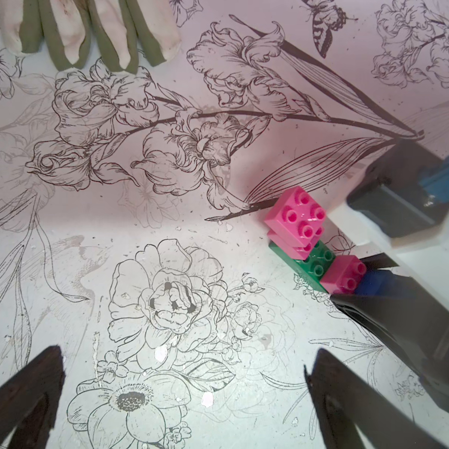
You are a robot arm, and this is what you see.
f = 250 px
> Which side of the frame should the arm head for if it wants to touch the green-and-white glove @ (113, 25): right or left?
Left
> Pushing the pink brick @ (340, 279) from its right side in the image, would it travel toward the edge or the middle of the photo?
The middle
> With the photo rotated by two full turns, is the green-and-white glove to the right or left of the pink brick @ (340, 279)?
Left
